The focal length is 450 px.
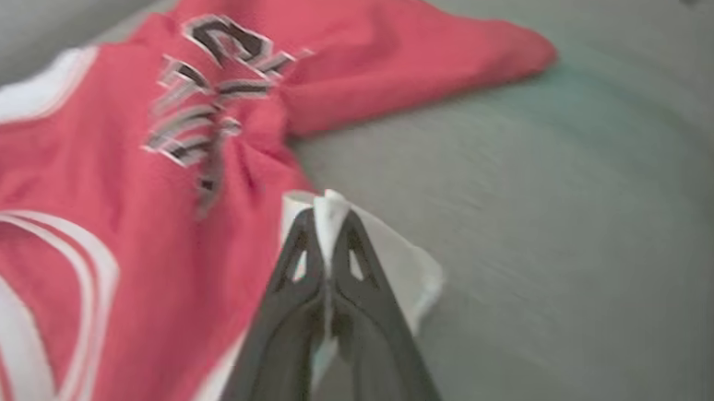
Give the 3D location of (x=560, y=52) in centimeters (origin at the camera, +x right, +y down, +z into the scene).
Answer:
(14.3, -10.5, 32.2)

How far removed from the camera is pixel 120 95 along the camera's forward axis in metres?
0.277

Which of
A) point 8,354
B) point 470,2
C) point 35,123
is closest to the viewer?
point 8,354

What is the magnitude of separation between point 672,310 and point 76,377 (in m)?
0.251

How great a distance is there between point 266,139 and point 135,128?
9.9 centimetres

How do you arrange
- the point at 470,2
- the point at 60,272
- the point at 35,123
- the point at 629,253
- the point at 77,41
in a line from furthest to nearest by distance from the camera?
the point at 77,41 → the point at 470,2 → the point at 35,123 → the point at 629,253 → the point at 60,272

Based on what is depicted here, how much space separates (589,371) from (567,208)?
0.082 meters

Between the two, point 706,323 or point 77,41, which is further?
point 77,41

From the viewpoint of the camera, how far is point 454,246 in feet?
0.702

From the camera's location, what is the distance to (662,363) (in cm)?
19.0

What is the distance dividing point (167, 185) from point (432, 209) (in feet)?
0.407

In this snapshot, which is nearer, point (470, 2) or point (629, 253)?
point (629, 253)

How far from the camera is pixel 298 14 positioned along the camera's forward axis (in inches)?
12.58

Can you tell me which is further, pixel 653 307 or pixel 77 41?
pixel 77 41

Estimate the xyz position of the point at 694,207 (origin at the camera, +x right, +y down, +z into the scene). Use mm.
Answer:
(177, 4, 245)

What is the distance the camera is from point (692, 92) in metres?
0.306

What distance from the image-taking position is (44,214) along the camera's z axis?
0.214 metres

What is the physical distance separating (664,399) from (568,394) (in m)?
0.038

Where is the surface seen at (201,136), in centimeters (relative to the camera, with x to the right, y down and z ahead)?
(-7.6, -3.1, 21.4)

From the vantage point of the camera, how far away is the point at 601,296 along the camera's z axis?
20.7cm

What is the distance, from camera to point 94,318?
0.593 feet

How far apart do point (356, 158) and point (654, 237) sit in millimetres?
153

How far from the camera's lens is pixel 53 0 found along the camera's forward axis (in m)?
0.517
